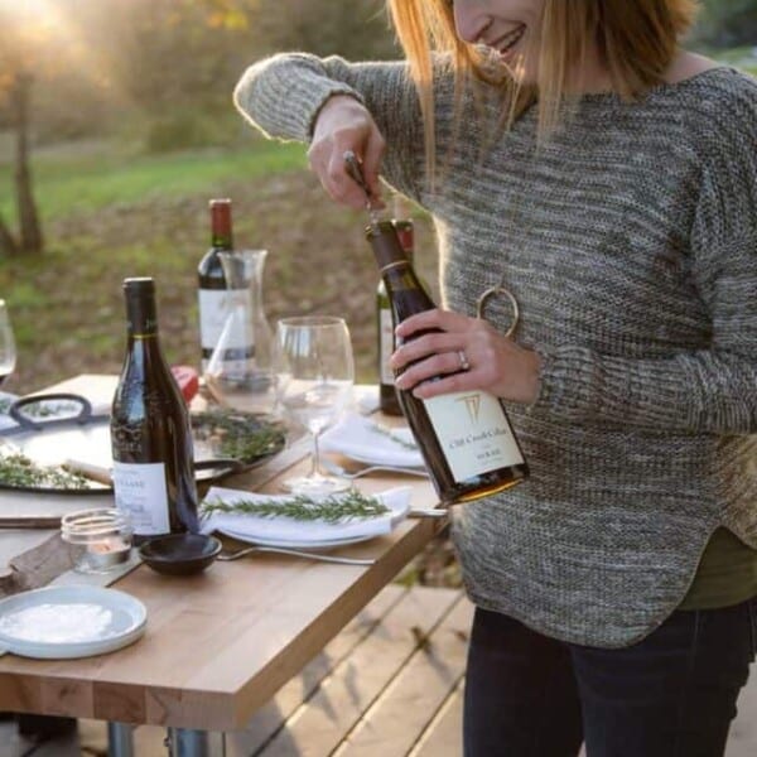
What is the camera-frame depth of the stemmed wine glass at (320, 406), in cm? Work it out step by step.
Opposite edges: (314, 316), (323, 495)
True span parallel to the image plane ≈ 24.7 cm
Span in pixels = sqrt((323 - 314)^2 + (495 - 316)^2) = 179 px
Focal length ≈ 1430 px
Distance = focal length * true span / span in pixels = 1430 * 24.7 / 179 = 197.3 cm
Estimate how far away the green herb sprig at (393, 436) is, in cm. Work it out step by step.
Opposite edges: (372, 423), (418, 447)
True span parallel to the image plane ≈ 8.2 cm
Span in pixels = sqrt((418 - 372)^2 + (447 - 423)^2) = 52 px
Distance = focal length * true span / span in pixels = 1430 * 8.2 / 52 = 225.5 cm
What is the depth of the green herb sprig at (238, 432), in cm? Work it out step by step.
Opposite edges: (191, 428), (285, 443)
True span parallel to the image plane ≈ 14.8 cm
Span in pixels = sqrt((285 - 191)^2 + (443 - 428)^2) = 95 px
Distance = focal length * true span / span in pixels = 1430 * 14.8 / 95 = 222.8 cm
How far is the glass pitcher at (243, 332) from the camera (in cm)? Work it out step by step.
Opposite edges: (242, 250), (241, 411)
True span parallel to the image plane ≈ 29.7 cm
Span in pixels = sqrt((242 - 241)^2 + (411 - 250)^2) = 161 px
Distance = focal length * true span / span in pixels = 1430 * 29.7 / 161 = 263.8 cm
